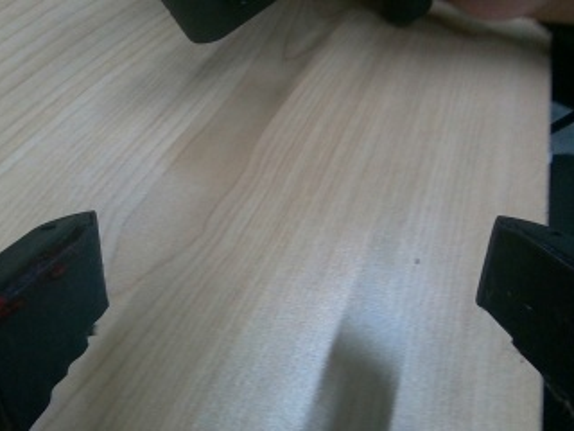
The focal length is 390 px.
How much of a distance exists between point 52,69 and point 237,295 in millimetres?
114

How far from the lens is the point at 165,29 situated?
17.1 centimetres

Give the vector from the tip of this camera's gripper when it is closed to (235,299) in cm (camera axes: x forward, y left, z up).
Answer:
(0.1, 1.5, -1.7)

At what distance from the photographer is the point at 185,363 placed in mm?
101

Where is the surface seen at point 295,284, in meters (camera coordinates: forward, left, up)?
(0.122, -0.002, -0.021)

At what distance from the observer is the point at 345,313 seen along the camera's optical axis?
12.1 centimetres

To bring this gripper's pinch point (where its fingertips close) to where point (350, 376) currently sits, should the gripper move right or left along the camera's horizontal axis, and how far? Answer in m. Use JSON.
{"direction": "right", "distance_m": 0.018}

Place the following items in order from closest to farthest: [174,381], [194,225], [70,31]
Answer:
[174,381]
[194,225]
[70,31]

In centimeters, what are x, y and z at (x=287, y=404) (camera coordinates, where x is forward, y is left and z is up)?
(10.3, 0.0, -5.0)

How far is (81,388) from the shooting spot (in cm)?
9.2

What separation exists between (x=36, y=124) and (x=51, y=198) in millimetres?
32

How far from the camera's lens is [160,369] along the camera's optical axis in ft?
0.325

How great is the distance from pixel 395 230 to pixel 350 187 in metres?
0.023

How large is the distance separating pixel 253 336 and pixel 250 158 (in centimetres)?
6.5

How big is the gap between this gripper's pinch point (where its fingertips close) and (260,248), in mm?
15

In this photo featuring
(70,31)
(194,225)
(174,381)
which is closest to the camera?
(174,381)

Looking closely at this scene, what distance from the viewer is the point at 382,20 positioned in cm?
21.7

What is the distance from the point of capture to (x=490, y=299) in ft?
0.298

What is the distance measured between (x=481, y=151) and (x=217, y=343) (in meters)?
0.143

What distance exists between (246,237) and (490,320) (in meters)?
0.085

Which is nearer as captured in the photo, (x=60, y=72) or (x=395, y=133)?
(x=60, y=72)

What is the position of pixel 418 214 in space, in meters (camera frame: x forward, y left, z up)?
(0.150, -0.049, 0.000)

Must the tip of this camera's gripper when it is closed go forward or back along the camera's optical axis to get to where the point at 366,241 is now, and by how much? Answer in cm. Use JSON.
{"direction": "forward", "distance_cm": 2.4}

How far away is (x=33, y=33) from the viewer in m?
0.150

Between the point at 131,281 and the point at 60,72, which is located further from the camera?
the point at 60,72

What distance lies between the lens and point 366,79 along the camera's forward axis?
187 mm

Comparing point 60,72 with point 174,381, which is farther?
point 60,72
